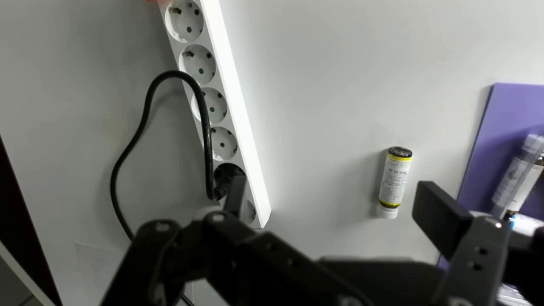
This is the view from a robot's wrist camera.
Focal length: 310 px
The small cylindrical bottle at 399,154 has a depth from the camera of 31.5 cm.
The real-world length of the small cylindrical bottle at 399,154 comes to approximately 8.3 cm.
